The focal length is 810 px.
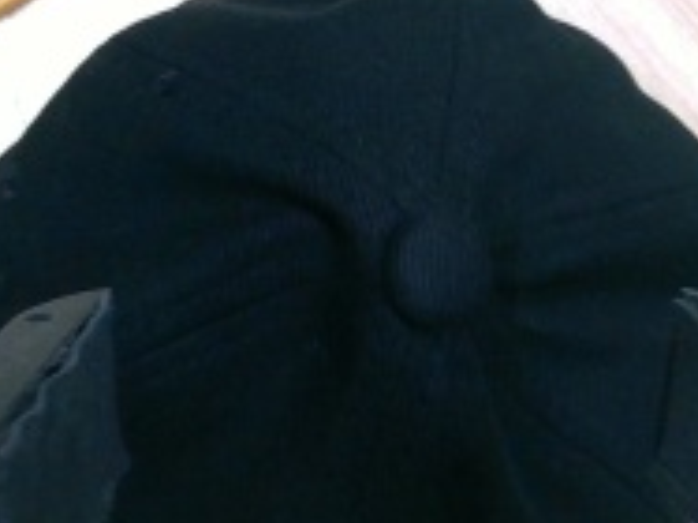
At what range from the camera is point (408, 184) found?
4.79 inches

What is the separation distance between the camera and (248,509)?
0.137m

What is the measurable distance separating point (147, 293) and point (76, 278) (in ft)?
0.073

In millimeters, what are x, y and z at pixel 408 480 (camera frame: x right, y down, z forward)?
(9, 34, 127)

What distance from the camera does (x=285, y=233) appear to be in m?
0.125

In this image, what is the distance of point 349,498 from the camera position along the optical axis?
0.426ft

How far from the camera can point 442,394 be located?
0.120 m

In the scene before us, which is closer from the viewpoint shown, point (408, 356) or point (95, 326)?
point (95, 326)

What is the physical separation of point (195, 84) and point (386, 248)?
45 mm

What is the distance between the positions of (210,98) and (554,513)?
0.298ft

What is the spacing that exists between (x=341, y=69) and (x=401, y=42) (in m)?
0.012

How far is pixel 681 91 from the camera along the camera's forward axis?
0.250 meters

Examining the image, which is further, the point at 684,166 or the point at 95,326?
the point at 684,166

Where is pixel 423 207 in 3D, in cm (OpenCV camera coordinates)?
(1.1, -0.8, 12.0)

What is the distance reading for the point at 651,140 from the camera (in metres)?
0.152

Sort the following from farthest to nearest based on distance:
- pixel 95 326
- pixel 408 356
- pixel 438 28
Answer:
pixel 438 28, pixel 408 356, pixel 95 326

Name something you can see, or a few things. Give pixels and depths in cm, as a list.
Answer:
- crown (356, 214): 12.0 cm

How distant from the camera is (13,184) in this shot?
16.6 centimetres
